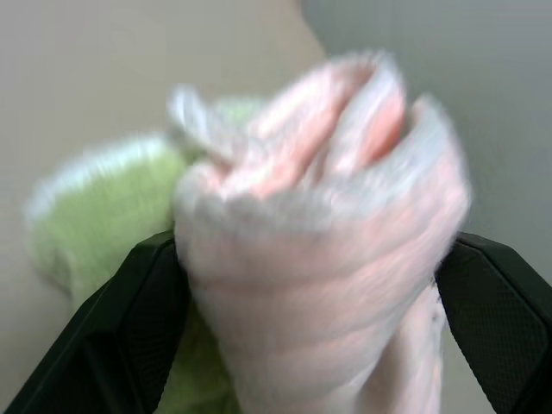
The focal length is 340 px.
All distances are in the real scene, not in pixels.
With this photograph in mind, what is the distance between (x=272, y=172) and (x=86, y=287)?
63 millimetres

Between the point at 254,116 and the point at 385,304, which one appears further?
the point at 254,116

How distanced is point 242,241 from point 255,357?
28 millimetres

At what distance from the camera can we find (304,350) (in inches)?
2.63

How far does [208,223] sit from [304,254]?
0.068ft

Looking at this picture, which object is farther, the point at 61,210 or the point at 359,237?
the point at 61,210

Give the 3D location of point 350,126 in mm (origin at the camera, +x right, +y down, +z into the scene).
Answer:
(17, -19, 77)

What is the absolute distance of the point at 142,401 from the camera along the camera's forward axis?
0.216ft

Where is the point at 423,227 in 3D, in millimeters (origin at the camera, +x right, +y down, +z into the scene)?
(30, 4, 69)

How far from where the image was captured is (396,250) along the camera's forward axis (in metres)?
0.065

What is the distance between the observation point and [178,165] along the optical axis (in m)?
0.097

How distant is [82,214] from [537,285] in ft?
0.376

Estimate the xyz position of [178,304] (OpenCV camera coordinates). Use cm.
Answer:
(-2.3, 2.3, 8.0)

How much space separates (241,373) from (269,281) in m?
0.028

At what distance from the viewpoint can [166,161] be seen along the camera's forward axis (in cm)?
9.8

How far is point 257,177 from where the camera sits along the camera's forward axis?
0.084 m

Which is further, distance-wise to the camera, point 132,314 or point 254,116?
point 254,116

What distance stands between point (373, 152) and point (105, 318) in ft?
0.207

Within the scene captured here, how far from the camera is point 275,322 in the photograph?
66 millimetres

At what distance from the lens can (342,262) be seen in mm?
61

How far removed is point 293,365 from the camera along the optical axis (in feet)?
0.224
